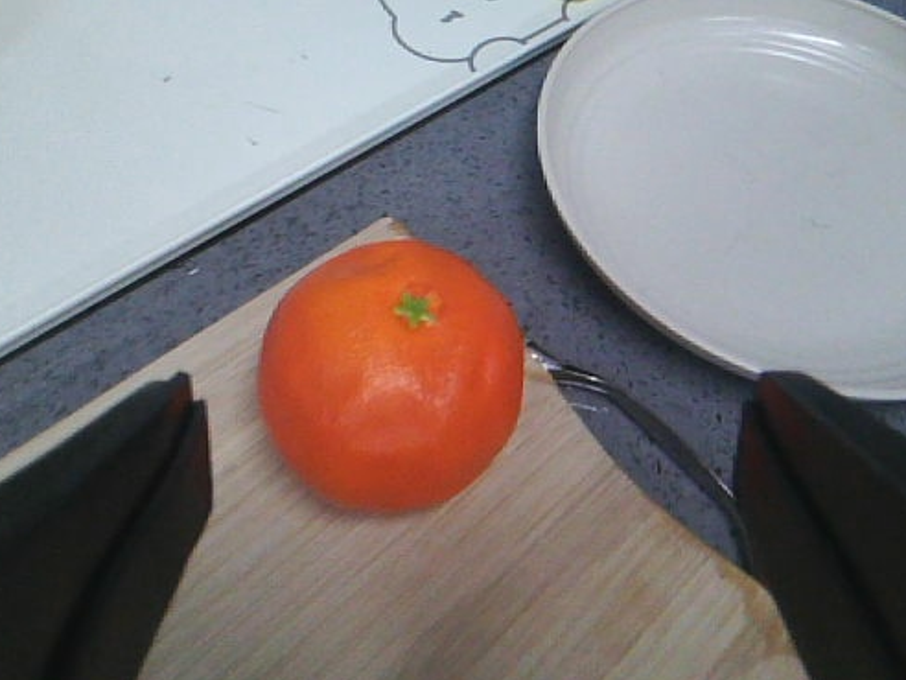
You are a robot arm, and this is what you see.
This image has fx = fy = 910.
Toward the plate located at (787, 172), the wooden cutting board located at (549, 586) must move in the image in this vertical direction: up.
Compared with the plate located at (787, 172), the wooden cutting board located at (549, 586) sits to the left in the photo.
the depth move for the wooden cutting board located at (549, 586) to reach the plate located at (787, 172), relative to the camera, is farther
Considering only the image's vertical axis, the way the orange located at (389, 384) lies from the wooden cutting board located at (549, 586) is up.
